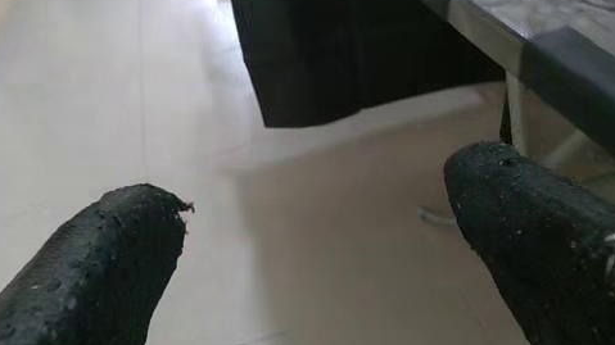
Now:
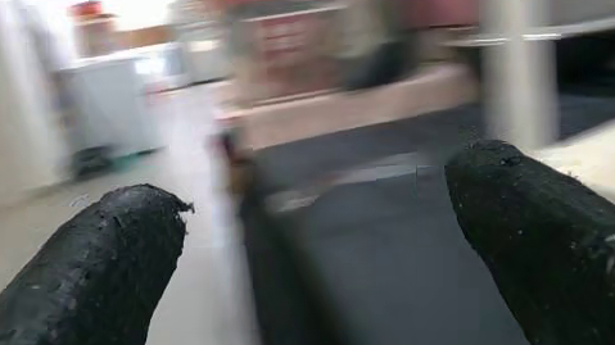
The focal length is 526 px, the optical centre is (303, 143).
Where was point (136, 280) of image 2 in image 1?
on the gripper
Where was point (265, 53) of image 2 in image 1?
out of view
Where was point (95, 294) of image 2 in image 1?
on the gripper
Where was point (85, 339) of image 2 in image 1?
on the gripper
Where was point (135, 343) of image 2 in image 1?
on the gripper
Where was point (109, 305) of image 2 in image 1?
on the gripper
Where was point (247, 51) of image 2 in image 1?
out of view
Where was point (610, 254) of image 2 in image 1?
on the gripper
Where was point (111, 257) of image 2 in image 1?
on the gripper
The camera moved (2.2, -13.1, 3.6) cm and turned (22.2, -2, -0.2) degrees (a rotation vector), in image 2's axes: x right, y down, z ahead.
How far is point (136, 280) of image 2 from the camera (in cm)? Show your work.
Match in image 1: it moves with the camera, so can't triangulate
Depth by eye ≈ 8.1 cm
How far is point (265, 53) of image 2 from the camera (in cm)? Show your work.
Match in image 1: out of view, so can't triangulate
Depth by eye ≈ 111.2 cm
